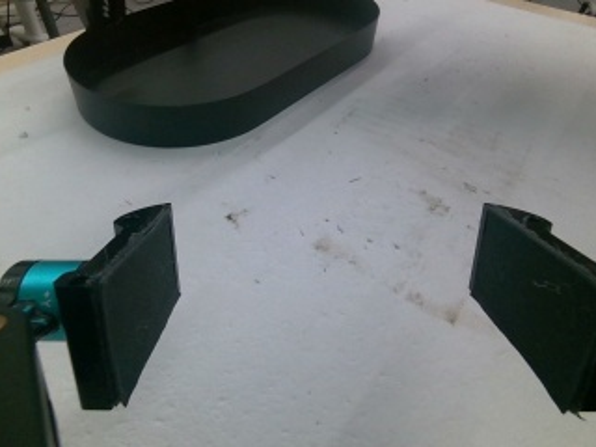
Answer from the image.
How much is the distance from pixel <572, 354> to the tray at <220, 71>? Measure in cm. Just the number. 31.9
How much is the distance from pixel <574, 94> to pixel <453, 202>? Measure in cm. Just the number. 21.4
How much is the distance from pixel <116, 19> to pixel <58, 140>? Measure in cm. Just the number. 11.7
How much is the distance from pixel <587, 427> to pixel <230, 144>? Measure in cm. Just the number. 22.9
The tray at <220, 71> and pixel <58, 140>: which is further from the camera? tray at <220, 71>
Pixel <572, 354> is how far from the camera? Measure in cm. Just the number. 7.4
